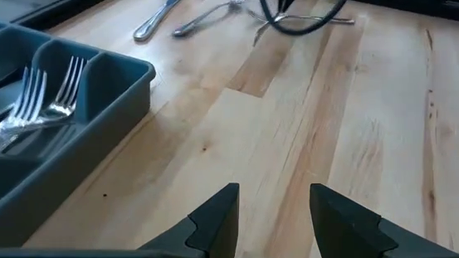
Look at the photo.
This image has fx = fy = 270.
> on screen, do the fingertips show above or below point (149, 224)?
The fingertips appear above point (149, 224) in the shot.
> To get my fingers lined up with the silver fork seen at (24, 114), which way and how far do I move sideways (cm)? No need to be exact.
Something like 22 centimeters left.
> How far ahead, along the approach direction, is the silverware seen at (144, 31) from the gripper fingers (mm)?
303 millimeters more.
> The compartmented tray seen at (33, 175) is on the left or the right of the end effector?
That's left.
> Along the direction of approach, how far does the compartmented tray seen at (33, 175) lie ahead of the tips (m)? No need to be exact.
Something like 0.05 meters.
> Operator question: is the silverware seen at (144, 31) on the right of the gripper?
no
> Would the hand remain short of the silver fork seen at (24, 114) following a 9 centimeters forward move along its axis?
yes
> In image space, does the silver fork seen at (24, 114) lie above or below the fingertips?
The silver fork seen at (24, 114) appears above the fingertips in the 2D image.
